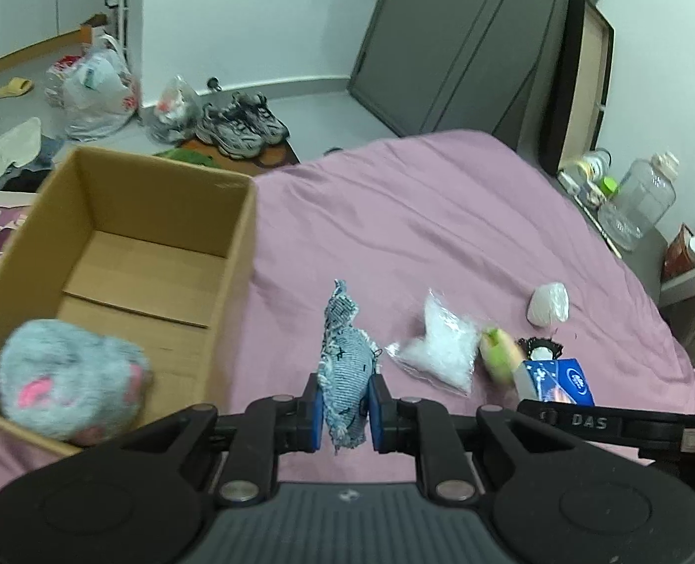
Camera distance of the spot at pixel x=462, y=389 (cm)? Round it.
~29 centimetres
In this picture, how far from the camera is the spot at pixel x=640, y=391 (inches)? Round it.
~13 inches
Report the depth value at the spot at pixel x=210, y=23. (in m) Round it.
~0.90 metres
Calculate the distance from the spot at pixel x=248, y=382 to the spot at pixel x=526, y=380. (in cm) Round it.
~20 centimetres
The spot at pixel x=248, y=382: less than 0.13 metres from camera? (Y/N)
N
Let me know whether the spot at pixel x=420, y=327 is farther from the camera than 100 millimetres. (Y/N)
Y
